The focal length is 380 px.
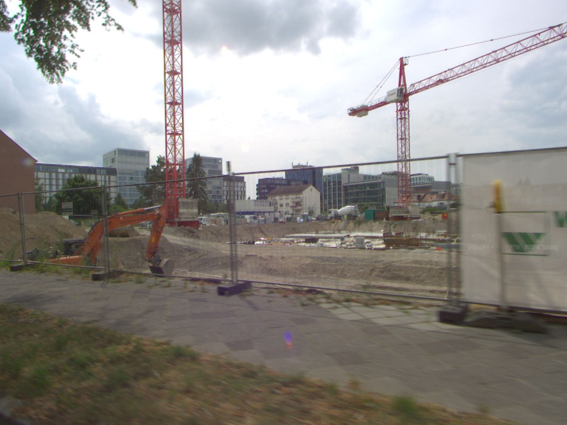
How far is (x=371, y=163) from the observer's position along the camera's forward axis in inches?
212

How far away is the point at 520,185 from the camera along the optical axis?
4560 mm

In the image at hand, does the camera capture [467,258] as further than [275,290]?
No

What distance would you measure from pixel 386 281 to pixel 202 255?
661 inches

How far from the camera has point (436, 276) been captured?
24.7m

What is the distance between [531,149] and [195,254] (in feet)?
109

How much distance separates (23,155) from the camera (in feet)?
161

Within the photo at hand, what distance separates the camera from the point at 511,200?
4.60m

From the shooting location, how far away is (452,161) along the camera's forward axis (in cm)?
486

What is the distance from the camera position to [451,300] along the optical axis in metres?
21.3

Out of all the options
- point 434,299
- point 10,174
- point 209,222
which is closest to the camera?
point 434,299

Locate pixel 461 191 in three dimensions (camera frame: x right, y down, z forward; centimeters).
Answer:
(217, -24, 477)

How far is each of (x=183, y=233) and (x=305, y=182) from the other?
1753 inches

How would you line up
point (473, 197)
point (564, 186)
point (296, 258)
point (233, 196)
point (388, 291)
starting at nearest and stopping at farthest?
point (564, 186) → point (473, 197) → point (233, 196) → point (388, 291) → point (296, 258)

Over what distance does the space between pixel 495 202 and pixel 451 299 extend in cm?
1870

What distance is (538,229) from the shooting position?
14.7 ft

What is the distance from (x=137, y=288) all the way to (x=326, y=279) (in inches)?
811

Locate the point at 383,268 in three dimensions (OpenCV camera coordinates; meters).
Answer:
(6.87, 3.74, 26.55)

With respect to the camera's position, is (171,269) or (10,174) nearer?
(171,269)

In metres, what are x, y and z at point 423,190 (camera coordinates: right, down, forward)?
(1.85, -0.27, 5.11)

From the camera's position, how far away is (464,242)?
490 cm

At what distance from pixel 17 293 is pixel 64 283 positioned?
103 cm
